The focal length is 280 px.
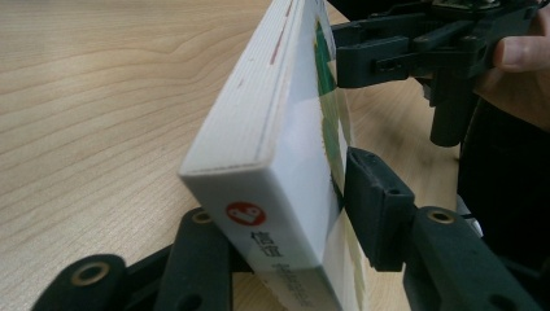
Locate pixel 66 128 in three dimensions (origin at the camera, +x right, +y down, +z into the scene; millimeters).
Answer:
(-96, -12, 129)

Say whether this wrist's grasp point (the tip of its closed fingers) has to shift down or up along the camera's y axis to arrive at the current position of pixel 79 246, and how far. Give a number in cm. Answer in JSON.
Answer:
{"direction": "down", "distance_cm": 2.7}

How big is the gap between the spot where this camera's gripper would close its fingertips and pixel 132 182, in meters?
0.078

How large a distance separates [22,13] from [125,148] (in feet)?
0.323

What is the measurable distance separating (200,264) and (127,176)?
92 millimetres

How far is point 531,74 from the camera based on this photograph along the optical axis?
0.655ft

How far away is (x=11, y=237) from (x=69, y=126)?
0.053 metres

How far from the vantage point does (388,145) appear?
27.5 centimetres

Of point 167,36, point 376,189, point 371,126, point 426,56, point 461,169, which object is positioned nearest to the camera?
point 376,189

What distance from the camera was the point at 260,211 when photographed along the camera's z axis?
52 millimetres

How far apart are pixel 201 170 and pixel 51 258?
9.2 cm

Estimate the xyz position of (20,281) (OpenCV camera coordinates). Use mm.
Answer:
(-84, 42, 93)

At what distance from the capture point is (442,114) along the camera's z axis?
0.233m

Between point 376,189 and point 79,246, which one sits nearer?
point 376,189

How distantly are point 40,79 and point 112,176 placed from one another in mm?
62

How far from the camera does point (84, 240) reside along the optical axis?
108 millimetres

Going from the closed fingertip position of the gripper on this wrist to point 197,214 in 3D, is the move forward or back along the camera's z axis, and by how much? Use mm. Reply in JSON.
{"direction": "back", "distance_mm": 37}

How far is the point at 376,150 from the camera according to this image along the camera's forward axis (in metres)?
0.258

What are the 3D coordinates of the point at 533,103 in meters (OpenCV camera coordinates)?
(0.192, -0.039, 0.208)

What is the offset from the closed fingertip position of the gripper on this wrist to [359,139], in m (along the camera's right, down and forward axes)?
(0.067, -0.022, 0.143)

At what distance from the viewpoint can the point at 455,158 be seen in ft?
1.107

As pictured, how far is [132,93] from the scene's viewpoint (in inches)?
6.22

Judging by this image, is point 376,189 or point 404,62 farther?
point 404,62

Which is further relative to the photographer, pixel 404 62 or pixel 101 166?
pixel 404 62

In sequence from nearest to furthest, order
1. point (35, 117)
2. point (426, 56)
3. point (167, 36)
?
point (35, 117), point (426, 56), point (167, 36)

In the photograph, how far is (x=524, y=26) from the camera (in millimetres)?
165

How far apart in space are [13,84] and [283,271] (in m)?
0.150
